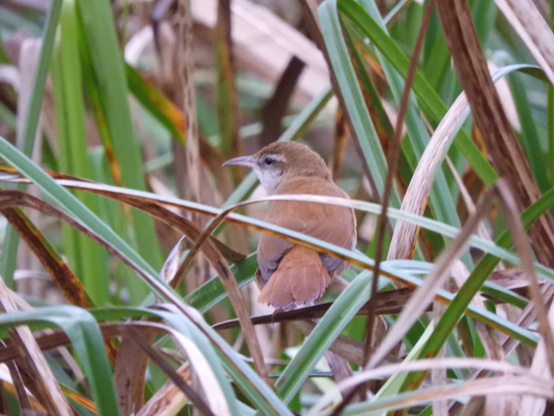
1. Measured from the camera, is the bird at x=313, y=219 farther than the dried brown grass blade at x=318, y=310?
yes
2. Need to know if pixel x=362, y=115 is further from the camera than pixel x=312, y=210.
no
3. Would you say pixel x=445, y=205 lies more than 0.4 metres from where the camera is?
yes
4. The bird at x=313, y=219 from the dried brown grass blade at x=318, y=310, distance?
0.194 metres
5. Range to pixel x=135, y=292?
0.786 metres
